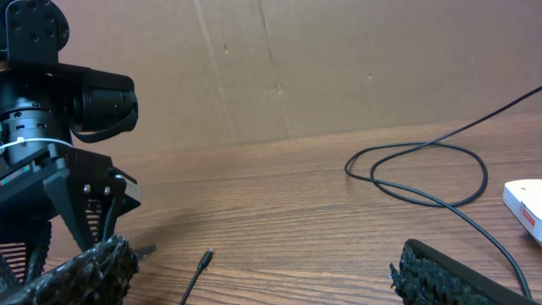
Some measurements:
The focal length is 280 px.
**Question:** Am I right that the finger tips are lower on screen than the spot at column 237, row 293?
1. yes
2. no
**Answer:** 2. no

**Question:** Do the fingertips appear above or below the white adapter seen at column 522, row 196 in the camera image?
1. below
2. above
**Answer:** 1. below

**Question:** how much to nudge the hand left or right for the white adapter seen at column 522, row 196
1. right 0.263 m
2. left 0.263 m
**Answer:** 1. right 0.263 m

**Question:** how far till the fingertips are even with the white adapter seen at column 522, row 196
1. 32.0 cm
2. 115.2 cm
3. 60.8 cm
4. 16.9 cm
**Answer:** 4. 16.9 cm

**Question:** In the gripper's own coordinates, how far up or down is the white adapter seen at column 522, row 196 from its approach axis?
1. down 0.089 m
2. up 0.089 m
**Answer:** 1. down 0.089 m

